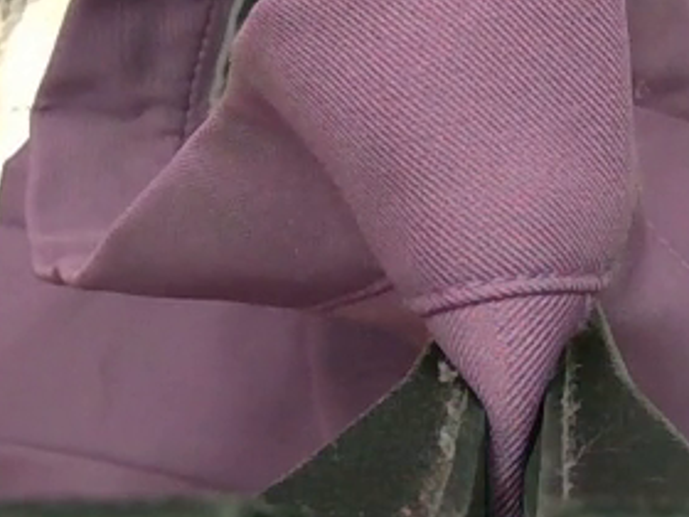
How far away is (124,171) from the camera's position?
273 millimetres

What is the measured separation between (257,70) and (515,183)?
0.112ft

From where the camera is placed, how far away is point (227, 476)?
343mm

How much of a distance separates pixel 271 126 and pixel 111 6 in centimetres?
15.1

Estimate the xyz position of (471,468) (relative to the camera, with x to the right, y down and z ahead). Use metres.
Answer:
(0.011, 0.017, 0.089)

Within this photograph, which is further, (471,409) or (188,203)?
(188,203)

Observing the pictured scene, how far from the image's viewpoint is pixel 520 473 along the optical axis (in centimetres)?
8.5

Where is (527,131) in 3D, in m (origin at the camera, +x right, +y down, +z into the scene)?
(0.018, -0.013, 0.105)

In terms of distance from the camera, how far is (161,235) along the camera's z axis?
0.17 meters

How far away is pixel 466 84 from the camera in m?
0.11

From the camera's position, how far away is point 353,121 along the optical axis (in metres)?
0.11

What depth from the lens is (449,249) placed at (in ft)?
0.35

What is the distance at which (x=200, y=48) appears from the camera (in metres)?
0.28

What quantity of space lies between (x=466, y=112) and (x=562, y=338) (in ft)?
0.08

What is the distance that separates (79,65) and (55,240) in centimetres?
4.6

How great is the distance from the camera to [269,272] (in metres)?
0.17

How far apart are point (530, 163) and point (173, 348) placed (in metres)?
0.28

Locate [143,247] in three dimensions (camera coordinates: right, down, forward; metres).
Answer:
(-0.030, -0.002, 0.176)

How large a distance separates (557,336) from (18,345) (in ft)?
1.02
